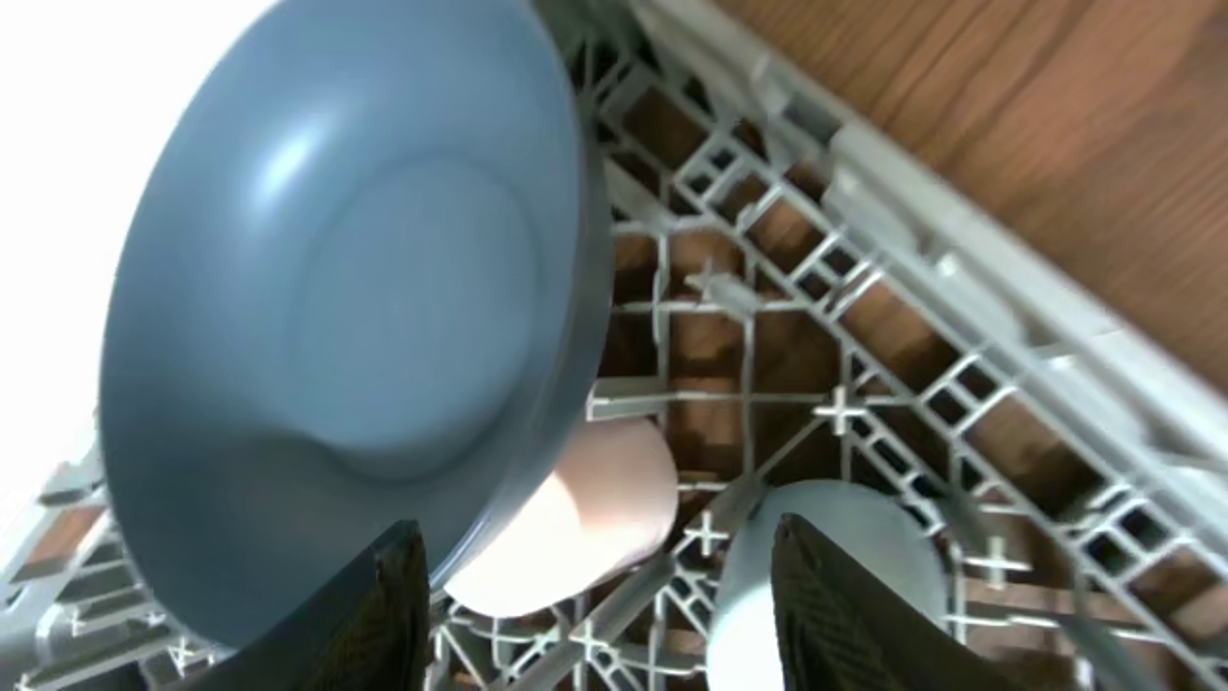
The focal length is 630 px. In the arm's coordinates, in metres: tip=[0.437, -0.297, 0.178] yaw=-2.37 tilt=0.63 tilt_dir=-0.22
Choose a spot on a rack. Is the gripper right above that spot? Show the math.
Rack: pixel (883, 288)
Spot straight below the gripper: (766, 466)
Offset right in the picture ≈ 0.045 m
Offset up in the picture ≈ 0.071 m
Picture right, in the arm's axes = (cos(yaw), sin(yaw)) = (cos(-2.37), sin(-2.37)) = (-0.717, -0.697)
Picture up, in the arm's axes = (-sin(yaw), cos(yaw)) = (0.697, -0.717)
Move = offset right × picture right + offset up × picture up = 0.045 × (-0.717, -0.697) + 0.071 × (0.697, -0.717) = (0.017, -0.082) m
New position = tip + move = (0.437, -0.297) + (0.017, -0.082) = (0.454, -0.379) m
Length of the move = √(0.017² + (-0.082)²) = 0.084 m
Lined up (within 0.02 m)? 0.084 ≥ 0.02, so no
